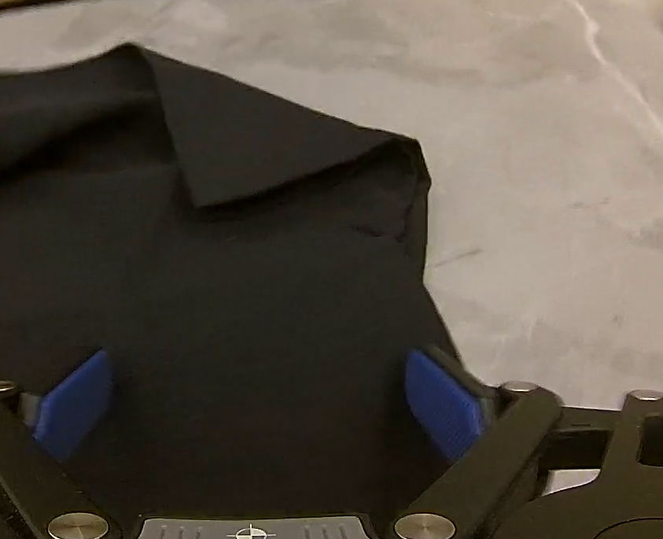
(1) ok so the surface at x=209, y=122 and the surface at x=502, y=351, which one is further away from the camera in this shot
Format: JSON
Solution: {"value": "surface at x=209, y=122"}
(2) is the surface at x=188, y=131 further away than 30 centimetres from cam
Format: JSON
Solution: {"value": false}
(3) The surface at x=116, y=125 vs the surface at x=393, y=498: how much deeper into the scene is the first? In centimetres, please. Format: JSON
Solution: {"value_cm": 8}
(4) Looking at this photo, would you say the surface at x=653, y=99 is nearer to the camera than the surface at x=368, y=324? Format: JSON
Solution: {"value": false}
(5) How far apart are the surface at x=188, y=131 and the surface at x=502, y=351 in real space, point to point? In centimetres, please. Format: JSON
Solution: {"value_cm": 14}
